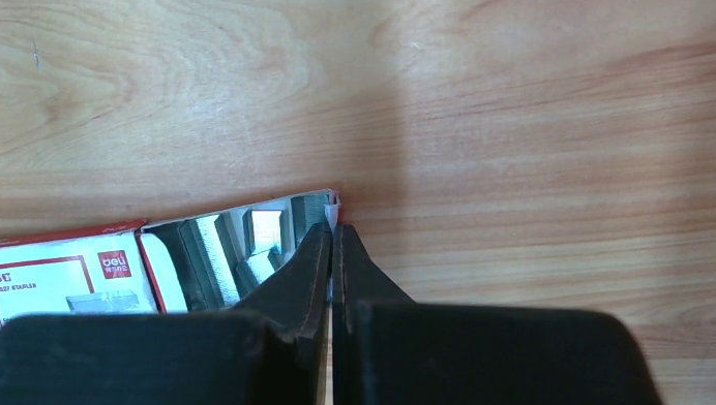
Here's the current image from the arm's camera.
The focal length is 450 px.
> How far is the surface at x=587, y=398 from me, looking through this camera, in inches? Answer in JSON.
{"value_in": 1.2}
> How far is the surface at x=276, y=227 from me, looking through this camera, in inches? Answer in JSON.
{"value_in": 5.8}
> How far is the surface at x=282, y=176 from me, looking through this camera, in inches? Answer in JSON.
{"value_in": 5.8}
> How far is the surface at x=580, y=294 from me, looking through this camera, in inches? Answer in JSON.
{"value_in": 6.3}
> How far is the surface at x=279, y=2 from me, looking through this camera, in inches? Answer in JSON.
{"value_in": 5.1}
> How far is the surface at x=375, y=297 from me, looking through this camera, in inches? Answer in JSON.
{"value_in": 3.4}
